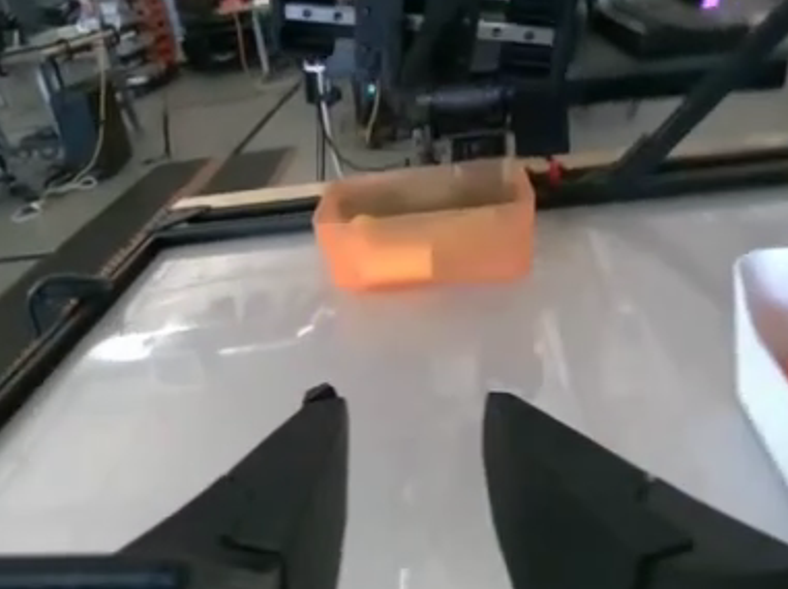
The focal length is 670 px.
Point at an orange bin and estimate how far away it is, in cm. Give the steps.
Pixel: (427, 224)
Endpoints: (317, 232), (532, 217)
Size in pixels = sqrt((532 - 317)**2 + (232 - 217)**2) = 216 px
Real size ~ 17.6 cm
Depth = focal length * real size / size in pixels = 670 * 17.6 / 216 = 54.6 cm
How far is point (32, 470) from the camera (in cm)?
43.1
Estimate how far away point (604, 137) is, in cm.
97.9
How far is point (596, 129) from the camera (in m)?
0.992
